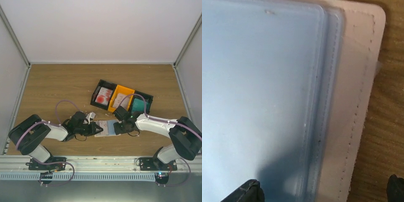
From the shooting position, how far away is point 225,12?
3.75 inches

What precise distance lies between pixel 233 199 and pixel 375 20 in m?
0.076

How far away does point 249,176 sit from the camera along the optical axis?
0.343 ft

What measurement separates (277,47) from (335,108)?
1.27 inches

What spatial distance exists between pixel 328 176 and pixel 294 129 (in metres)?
0.025

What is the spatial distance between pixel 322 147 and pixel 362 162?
0.017m

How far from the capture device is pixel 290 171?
0.332 feet

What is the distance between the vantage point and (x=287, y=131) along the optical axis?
0.098m

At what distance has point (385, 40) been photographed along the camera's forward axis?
86 mm

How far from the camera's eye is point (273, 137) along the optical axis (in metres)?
0.099

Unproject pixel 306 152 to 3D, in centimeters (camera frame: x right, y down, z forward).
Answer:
(0.1, 2.1, 9.9)

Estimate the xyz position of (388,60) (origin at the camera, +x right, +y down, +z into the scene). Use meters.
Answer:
(0.032, -0.015, 0.087)

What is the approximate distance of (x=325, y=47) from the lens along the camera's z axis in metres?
0.091

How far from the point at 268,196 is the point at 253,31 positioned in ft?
0.226

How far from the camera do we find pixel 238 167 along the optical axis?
0.105 m

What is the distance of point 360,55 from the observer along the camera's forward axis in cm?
8.9

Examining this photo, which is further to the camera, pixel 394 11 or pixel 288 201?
pixel 288 201

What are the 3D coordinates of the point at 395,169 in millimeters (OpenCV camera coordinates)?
(38, 28, 94)
